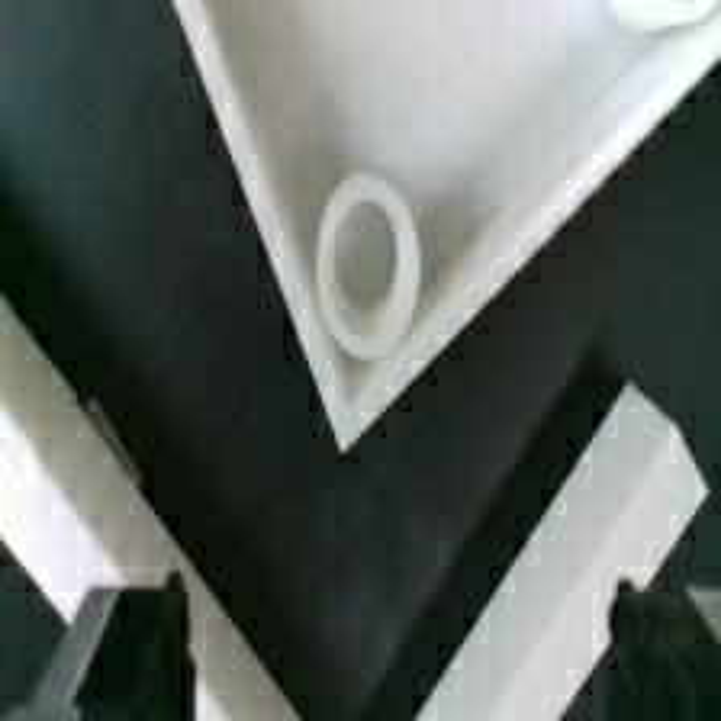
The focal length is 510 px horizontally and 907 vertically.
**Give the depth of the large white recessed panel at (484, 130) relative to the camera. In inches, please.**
7.1 in.

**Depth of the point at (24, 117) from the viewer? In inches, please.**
6.7 in.

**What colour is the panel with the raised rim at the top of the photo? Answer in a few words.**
White

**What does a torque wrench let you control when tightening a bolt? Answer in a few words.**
How much torque is applied

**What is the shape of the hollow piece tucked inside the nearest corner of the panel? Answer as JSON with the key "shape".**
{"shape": "ring"}

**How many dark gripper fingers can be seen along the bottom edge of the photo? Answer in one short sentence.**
Two gripper fingers can be seen.

